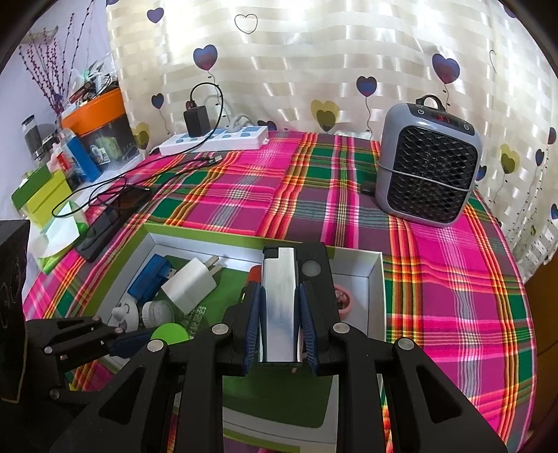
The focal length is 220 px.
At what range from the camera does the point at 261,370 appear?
130 millimetres

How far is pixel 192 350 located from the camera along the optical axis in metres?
0.064

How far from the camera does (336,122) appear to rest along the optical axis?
1.320ft

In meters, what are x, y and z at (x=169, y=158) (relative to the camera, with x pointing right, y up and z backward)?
(-0.242, 0.170, -0.419)

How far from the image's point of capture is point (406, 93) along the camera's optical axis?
0.299 meters

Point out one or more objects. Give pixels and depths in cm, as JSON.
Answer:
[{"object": "white power strip", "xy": [216, 139], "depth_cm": 38.9}, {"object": "black adapter", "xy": [197, 118], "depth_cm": 38.3}, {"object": "grey fan heater", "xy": [429, 167], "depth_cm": 16.6}]

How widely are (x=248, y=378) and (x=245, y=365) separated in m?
0.081

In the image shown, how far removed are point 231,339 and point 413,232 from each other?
0.219m

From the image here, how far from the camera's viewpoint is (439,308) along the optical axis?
143 mm

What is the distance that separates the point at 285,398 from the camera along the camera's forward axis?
0.114 meters

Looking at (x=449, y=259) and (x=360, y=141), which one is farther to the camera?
(x=360, y=141)

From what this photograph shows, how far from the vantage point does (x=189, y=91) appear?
41.8 cm

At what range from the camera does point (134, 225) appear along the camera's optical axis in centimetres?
25.8

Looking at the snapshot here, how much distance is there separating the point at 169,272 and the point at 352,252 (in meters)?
0.167

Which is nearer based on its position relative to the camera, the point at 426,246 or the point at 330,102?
the point at 426,246

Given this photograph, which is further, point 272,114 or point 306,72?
point 272,114

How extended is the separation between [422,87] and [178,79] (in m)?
0.556

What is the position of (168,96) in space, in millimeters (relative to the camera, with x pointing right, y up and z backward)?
(-290, 365, -433)
